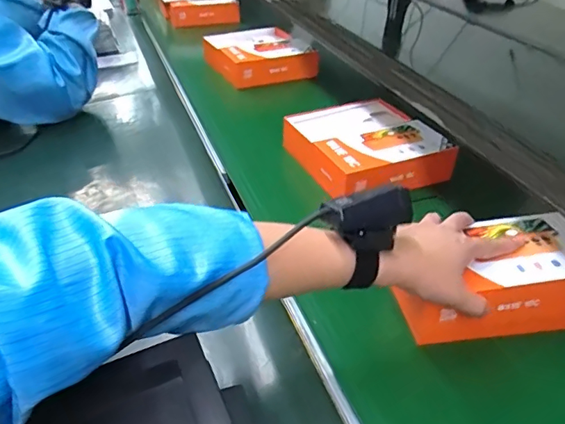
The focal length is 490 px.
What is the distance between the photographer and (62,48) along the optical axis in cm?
83.9

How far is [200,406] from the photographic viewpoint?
32.3 centimetres

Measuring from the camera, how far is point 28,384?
0.253 m

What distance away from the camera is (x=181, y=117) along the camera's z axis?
0.911m

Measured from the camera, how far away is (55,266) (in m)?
0.284

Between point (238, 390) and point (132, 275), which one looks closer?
point (132, 275)

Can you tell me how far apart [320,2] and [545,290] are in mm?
2517

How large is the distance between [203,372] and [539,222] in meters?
0.391

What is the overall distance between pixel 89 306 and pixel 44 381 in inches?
1.93

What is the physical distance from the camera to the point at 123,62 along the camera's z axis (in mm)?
1099

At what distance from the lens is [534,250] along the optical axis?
0.488 m

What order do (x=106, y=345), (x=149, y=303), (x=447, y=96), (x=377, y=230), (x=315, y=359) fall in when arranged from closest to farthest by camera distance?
1. (x=106, y=345)
2. (x=149, y=303)
3. (x=377, y=230)
4. (x=315, y=359)
5. (x=447, y=96)

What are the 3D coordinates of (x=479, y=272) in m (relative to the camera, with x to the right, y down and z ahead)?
(0.186, 0.058, 0.460)

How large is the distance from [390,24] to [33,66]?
1431mm

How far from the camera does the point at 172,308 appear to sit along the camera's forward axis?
332 mm

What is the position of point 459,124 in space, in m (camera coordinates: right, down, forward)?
(0.324, -0.160, 0.900)

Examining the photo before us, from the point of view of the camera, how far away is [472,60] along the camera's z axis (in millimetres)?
1860

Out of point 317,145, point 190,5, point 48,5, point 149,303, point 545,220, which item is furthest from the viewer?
point 190,5

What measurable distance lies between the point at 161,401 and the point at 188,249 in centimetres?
11.2

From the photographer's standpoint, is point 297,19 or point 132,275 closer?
point 132,275

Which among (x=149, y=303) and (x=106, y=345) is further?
(x=149, y=303)

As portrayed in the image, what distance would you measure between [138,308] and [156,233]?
0.051 m

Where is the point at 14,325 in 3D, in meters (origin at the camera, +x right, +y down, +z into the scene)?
(-0.136, 0.058, 0.244)
